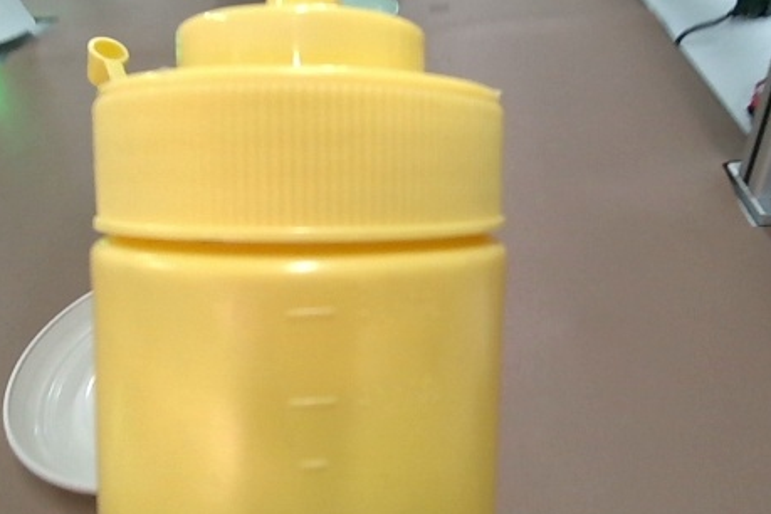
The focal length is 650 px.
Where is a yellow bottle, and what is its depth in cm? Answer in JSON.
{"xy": [298, 257], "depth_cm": 7.5}
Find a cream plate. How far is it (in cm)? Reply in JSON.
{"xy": [47, 410], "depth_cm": 40.8}
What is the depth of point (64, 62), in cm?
92.5
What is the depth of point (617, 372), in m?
0.40
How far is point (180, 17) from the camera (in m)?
1.04
